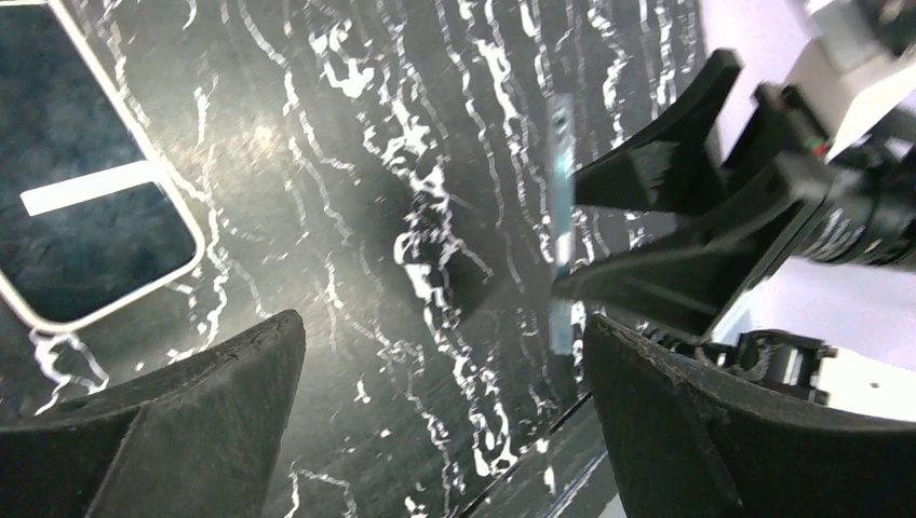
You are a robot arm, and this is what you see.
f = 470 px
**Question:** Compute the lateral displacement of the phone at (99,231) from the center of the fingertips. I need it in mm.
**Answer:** left by 153 millimetres

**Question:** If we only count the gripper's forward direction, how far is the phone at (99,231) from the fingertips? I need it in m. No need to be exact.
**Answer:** 0.06 metres

